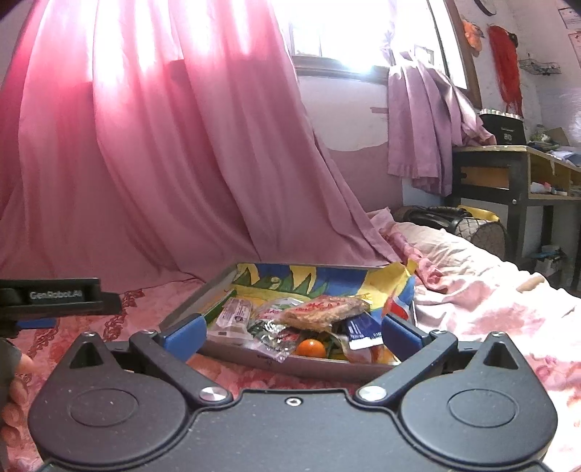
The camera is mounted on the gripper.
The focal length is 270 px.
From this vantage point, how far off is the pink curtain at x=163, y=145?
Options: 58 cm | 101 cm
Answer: 58 cm
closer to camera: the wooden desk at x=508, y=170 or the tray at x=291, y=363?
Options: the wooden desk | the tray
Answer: the tray
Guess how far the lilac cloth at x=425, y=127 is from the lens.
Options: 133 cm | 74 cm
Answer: 74 cm
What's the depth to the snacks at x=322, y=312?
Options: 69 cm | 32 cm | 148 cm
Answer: 32 cm
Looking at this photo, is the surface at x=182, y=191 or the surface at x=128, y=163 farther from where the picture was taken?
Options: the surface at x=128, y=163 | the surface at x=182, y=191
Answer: the surface at x=182, y=191
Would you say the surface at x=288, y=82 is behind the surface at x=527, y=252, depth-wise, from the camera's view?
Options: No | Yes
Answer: No
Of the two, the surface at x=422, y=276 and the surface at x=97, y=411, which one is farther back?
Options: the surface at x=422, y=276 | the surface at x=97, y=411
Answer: the surface at x=422, y=276
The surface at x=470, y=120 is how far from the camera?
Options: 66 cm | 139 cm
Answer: 66 cm
